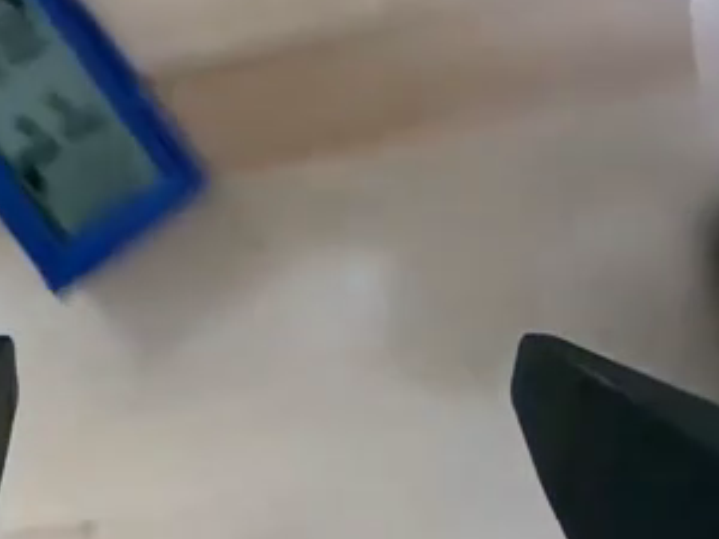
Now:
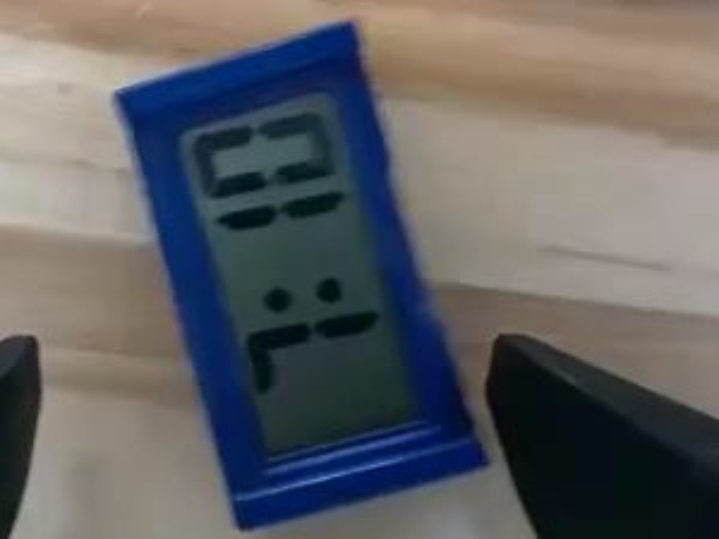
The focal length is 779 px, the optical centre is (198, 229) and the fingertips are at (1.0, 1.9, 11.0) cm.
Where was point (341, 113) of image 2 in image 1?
out of view
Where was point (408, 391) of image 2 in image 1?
[145, 161]
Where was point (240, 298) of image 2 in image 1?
[1, 136]
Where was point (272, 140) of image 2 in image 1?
out of view
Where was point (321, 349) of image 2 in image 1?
[72, 153]
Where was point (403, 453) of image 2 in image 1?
[153, 203]
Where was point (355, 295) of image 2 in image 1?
[82, 104]
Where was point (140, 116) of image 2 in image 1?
out of view
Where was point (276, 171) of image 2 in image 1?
out of view
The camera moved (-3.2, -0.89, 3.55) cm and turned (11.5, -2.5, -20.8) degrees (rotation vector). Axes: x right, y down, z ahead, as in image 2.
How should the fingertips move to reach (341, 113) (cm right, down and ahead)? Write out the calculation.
In image 1: out of view, so can't triangulate
Depth ~ 10.6 cm
Right of the camera = (x - centre x) * depth / focal length = (341 - 198) * 10.6 / 779 = 1.9 cm
Down from the camera = (y - centre y) * depth / focal length = (113 - 229) * 10.6 / 779 = -1.6 cm
From the fingertips = (right, down, depth) - fingertips = (1.9, -1.6, 10.6) - (1.0, 1.9, 11.0) = (0.9, -3.5, -0.4) cm
If I closed now, would that point be between the fingertips? no
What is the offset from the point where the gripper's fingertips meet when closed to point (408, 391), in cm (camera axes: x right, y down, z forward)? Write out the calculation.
In image 1: (145, 161)
Lens distortion: small
Corrected for the turn = (145, 161) rotated by (-11.5, 2.5, 20.8) degrees = (178, 306)
Shift in x = 178 - 408 = -230 px
Pixels from centre = 178 - 198 = -20 px
Depth = (focal length * move right - pixels from centre * move ahead) / shift = (779 * (-3.2) - (-20) * 3.55) / (-230) = (-2492.8 - (-71)) / (-230) = -2421.8 / (-230) = 10.5 cm
Right of the camera = (x - centre x) * depth / focal length = (408 - 198) * 10.5 / 779 = 2.8 cm
Down from the camera = (y - centre y) * depth / focal length = (391 - 229) * 10.5 / 779 = 2.2 cm
From the fingertips = (right, down, depth) - fingertips = (2.8, 2.2, 10.5) - (1.0, 1.9, 11.0) = (1.8, 0.3, -0.5) cm
If I closed now, would that point be between the fingertips? yes
